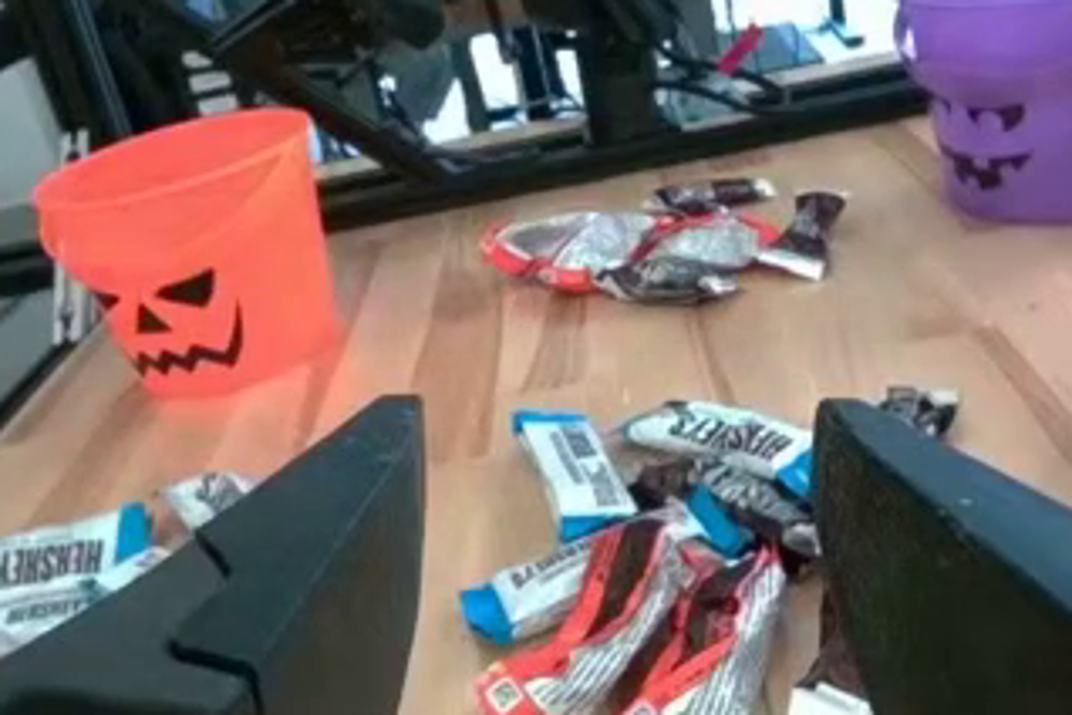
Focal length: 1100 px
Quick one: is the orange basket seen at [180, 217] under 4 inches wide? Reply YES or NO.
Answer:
NO
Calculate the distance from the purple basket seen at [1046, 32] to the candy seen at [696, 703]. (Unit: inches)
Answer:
13.9 inches
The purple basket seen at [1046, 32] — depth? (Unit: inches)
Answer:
19.4 inches
